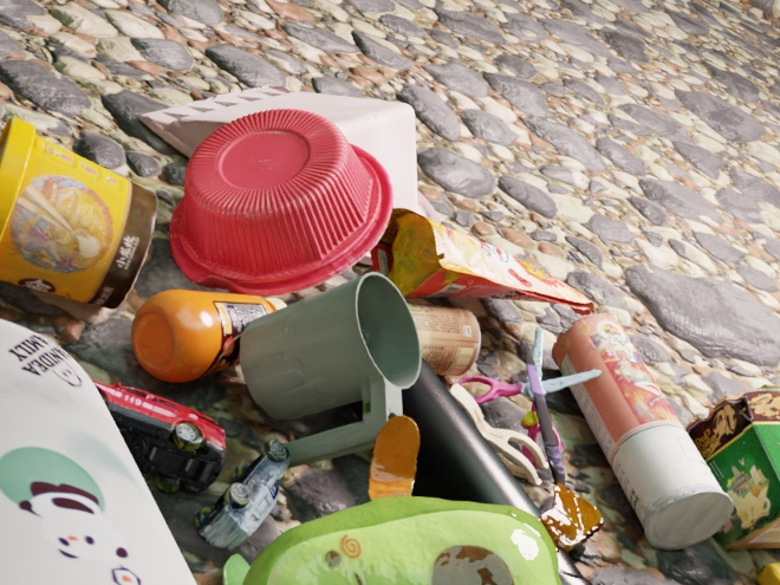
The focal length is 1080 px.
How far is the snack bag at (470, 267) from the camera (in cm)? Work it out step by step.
Edge pixels: (388, 225), (594, 310)
Real size parallel to the image plane ≈ 19.6 cm
Size in pixels = √((594 − 388)² + (310 − 225)²) = 223 px
Depth = focal length × real size / size in pixels = 1080 × 19.6 / 223 = 94.9 cm
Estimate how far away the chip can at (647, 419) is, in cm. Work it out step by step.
Edge pixels: (568, 328), (703, 541)
Real size parallel to the image plane ≈ 21.3 cm
Size in pixels = √((703 − 568)² + (541 − 328)²) = 252 px
Depth = focal length × real size / size in pixels = 1080 × 21.3 / 252 = 91.3 cm
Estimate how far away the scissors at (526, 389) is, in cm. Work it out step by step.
Edge pixels: (460, 376), (562, 469)
Real size parallel to the image plane ≈ 11.5 cm
Size in pixels = √((562 − 460)² + (469 − 376)²) = 138 px
Depth = focal length × real size / size in pixels = 1080 × 11.5 / 138 = 90.0 cm
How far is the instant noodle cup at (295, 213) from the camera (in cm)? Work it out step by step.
Edge pixels: (175, 208), (393, 208)
Real size parallel to the image plane ≈ 17.8 cm
Size in pixels = 393 − 175 = 218 px
Depth = focal length × real size / size in pixels = 1080 × 17.8 / 218 = 88.2 cm
